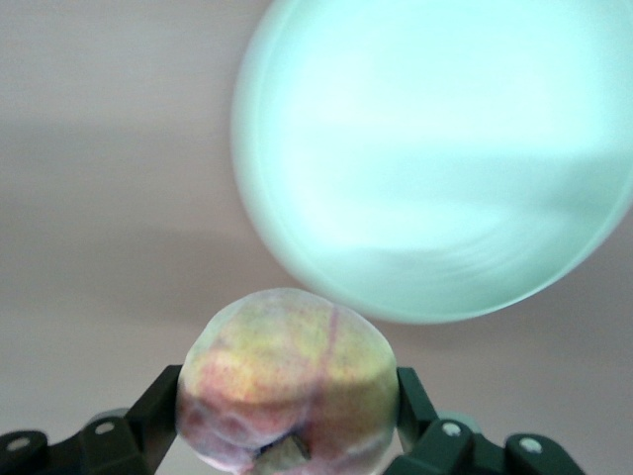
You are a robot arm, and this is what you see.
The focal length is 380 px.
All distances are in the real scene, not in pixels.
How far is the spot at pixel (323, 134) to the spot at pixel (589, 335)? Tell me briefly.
Best guess: 9.5in.
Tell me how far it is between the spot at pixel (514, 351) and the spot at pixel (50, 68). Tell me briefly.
14.8in or so.
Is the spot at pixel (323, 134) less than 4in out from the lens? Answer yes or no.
no
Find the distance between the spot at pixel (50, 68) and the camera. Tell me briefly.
Roughly 9.6in.
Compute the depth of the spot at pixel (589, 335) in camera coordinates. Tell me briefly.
10.9in or so.
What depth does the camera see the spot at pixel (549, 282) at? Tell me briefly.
9.5in.
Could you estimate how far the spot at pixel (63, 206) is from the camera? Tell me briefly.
Roughly 10.8in.
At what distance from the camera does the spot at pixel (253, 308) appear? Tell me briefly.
Maybe 5.4in.
